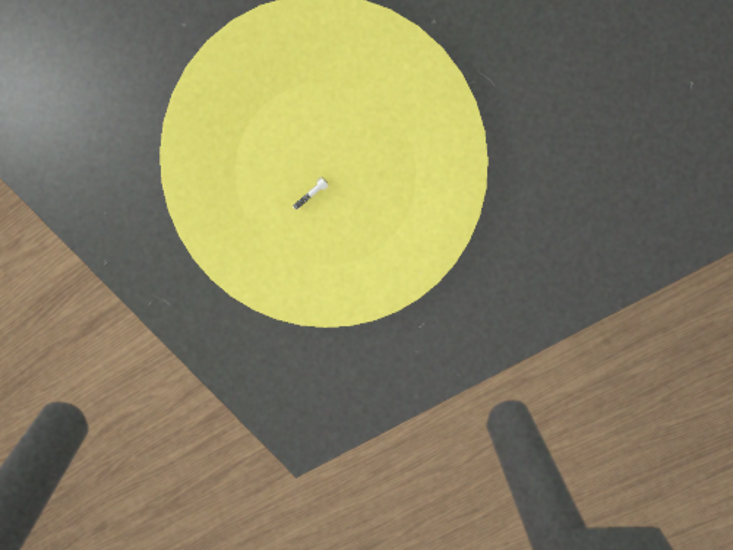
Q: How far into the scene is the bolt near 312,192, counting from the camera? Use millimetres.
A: 403 mm.
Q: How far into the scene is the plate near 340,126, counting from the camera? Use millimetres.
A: 393 mm.
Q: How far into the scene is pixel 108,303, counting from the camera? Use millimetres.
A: 1257 mm.
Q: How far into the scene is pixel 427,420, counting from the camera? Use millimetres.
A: 1458 mm.
